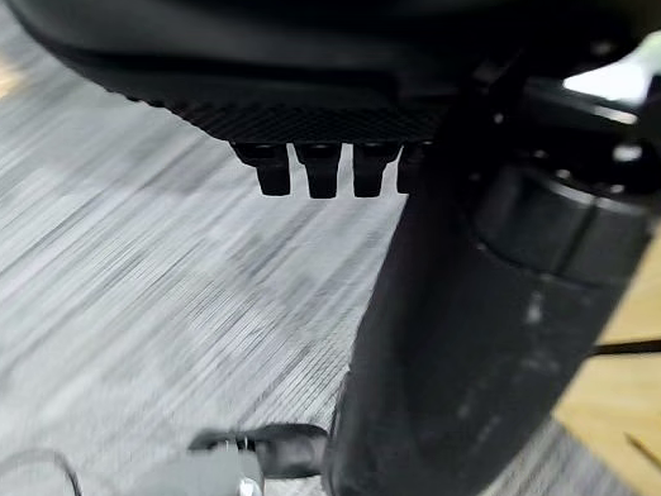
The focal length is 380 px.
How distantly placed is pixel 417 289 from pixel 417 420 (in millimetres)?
24

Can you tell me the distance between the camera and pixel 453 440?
0.201 ft

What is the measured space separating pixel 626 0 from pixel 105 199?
712 millimetres

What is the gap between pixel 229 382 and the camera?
1.846 feet

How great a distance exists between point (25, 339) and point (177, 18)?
69.2cm

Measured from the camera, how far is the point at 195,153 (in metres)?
0.659

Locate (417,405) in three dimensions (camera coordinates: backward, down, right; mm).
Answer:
(-61, 25, 14)

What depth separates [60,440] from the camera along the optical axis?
0.536 m

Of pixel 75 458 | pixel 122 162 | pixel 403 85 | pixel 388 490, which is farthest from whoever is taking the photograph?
pixel 122 162

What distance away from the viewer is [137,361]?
1.862 feet

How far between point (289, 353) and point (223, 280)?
0.499 feet

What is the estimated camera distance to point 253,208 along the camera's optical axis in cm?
63.7

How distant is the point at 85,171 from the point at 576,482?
2.954 feet

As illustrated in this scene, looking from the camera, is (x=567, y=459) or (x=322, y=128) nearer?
(x=322, y=128)

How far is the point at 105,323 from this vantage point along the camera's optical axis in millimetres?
581

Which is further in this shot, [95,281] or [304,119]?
[95,281]

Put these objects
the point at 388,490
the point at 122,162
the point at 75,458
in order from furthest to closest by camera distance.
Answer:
the point at 122,162 > the point at 75,458 > the point at 388,490

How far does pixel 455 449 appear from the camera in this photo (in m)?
0.063

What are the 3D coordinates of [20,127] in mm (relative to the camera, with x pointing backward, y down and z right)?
(-659, -202, -515)

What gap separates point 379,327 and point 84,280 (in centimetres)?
65.6

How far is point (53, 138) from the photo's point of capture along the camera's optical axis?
65.6 cm

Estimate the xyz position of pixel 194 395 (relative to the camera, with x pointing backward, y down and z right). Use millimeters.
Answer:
(-557, 210, -192)
